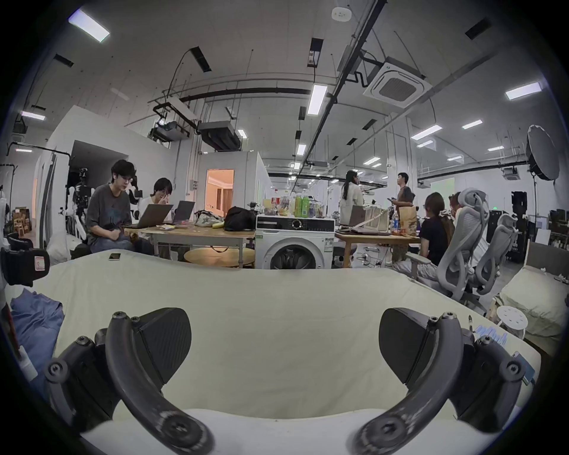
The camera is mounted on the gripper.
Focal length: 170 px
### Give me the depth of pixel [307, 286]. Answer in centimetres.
70 cm.

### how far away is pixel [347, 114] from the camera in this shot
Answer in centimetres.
568 cm.

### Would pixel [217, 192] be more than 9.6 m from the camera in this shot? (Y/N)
N.

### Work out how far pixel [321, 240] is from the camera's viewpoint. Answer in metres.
1.21 m.

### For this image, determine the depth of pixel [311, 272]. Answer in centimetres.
88 cm.

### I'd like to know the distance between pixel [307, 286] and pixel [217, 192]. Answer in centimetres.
647 cm.

